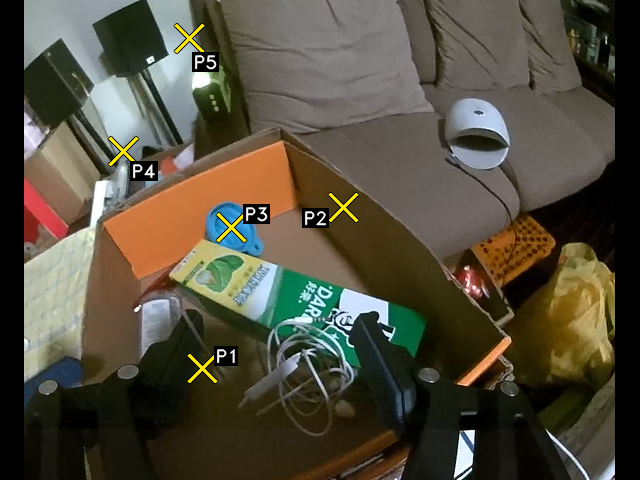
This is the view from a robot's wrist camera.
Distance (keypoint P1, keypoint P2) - 19.9 centimeters
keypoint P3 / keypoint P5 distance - 89.4 centimeters
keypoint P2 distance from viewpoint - 27.6 centimeters
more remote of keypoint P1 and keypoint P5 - Keypoint P5
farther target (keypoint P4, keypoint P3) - Keypoint P4
